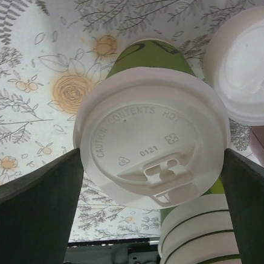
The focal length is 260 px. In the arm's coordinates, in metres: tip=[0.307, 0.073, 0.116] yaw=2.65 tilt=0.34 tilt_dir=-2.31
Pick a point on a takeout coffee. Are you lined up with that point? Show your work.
Takeout coffee: pixel (152, 58)
Going straight down, the gripper lands at: (151, 154)
Error right in the image ≈ 0.004 m
Error up in the image ≈ 0.043 m
Image right, in the arm's axes = (cos(yaw), sin(yaw)) = (cos(2.65), sin(2.65)) = (-0.882, 0.472)
Image up, in the arm's axes = (-sin(yaw), cos(yaw)) = (-0.472, -0.882)
Move = error right * image right + error up * image up = 0.004 * (-0.882, 0.472) + 0.043 * (-0.472, -0.882) = (-0.024, -0.036) m
Target = tip + move = (0.307, 0.073) + (-0.024, -0.036) = (0.283, 0.037) m
Length of the move = sqrt((-0.024)^2 + (-0.036)^2) = 0.043 m
Lined up (within 0.02 m)? 0.043 >= 0.02, so no
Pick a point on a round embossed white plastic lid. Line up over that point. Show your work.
Round embossed white plastic lid: pixel (135, 131)
Going straight down, the gripper lands at: (151, 154)
Error right in the image ≈ -0.009 m
Error up in the image ≈ 0.023 m
Image right, in the arm's axes = (cos(yaw), sin(yaw)) = (cos(2.65), sin(2.65)) = (-0.882, 0.472)
Image up, in the arm's axes = (-sin(yaw), cos(yaw)) = (-0.472, -0.882)
Move = error right * image right + error up * image up = -0.009 * (-0.882, 0.472) + 0.023 * (-0.472, -0.882) = (-0.003, -0.025) m
Target = tip + move = (0.307, 0.073) + (-0.003, -0.025) = (0.304, 0.048) m
Length of the move = sqrt((-0.003)^2 + (-0.025)^2) = 0.025 m
Already lined up (within 0.02 m)? 0.025 >= 0.02, so no
